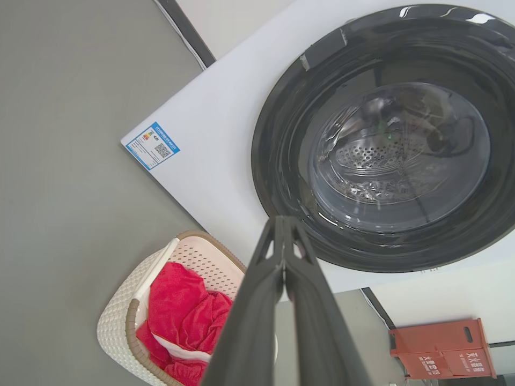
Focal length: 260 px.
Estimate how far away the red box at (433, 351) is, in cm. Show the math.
Actual span ≈ 42.0 cm
Edge pixels: (391, 355), (487, 348)
Span in pixels = √((487 − 391)² + (355 − 348)²) = 96 px
Distance = focal length × actual span / span in pixels = 260 × 42.0 / 96 = 113.8 cm
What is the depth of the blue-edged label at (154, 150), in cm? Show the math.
Actual span ≈ 7.1 cm
Edge pixels: (140, 133), (163, 160)
Span in pixels = √((163 − 140)² + (160 − 133)²) = 35 px
Distance = focal length × actual span / span in pixels = 260 × 7.1 / 35 = 52.7 cm
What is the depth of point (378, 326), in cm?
131.1
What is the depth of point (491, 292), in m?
1.149
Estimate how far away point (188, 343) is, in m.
0.481
